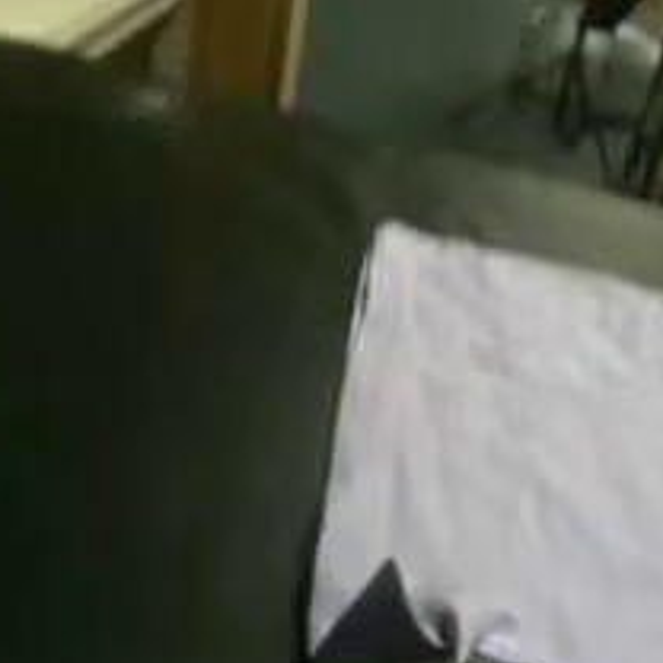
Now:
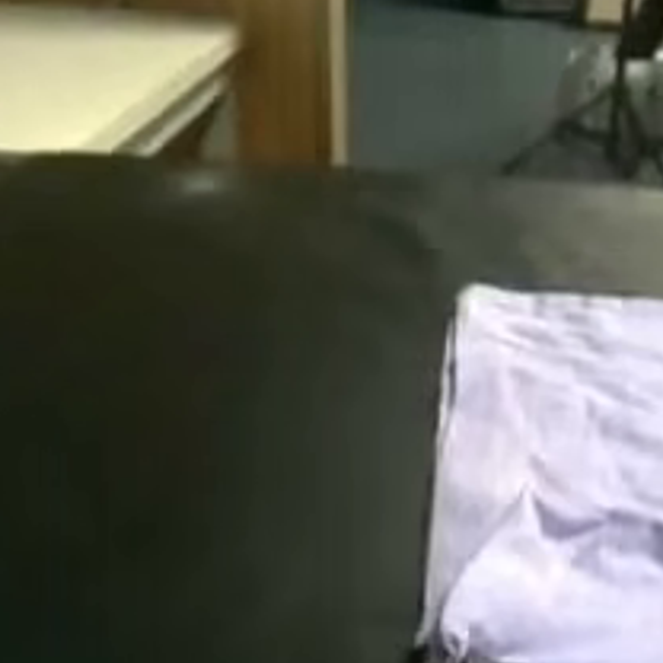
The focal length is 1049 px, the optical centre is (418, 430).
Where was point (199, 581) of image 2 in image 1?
[105, 472]
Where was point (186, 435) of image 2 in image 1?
[109, 341]
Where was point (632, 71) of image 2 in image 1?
[591, 42]
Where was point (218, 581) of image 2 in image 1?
[121, 474]
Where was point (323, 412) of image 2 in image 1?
[233, 342]
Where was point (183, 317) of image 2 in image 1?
[119, 230]
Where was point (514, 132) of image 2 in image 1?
[466, 80]
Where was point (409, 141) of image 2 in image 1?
[361, 69]
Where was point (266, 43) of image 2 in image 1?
out of view
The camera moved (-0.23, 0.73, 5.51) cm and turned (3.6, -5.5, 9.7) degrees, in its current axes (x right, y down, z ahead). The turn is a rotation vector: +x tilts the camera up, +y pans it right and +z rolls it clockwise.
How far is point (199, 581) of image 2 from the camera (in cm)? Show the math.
Same point in image 1: (105, 472)
Lens distortion: small
Corrected for the turn = (105, 472) rotated by (-3.6, 5.5, -9.7) degrees = (227, 579)
Disparity in x = 227 - 199 = 28 px
Pixels from centre = 227 - 418 = -191 px
Depth = (focal length * move right - pixels from centre * move ahead) / disparity = (1049 * (-0.23) - (-191) * 5.51) / 28 = (-241.27 - (-1052.41)) / 28 = 811.14 / 28 = 29.0 cm
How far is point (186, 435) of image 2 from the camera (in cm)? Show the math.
Same point in image 1: (109, 341)
Lens distortion: small
Corrected for the turn = (109, 341) rotated by (-3.6, 5.5, -9.7) degrees = (211, 452)
Disparity in x = 211 - 186 = 25 px
Pixels from centre = 211 - 418 = -207 px
Depth = (focal length * move right - pixels from centre * move ahead) / disparity = (1049 * (-0.23) - (-207) * 5.51) / 25 = (-241.27 - (-1140.57)) / 25 = 899.3 / 25 = 36.0 cm
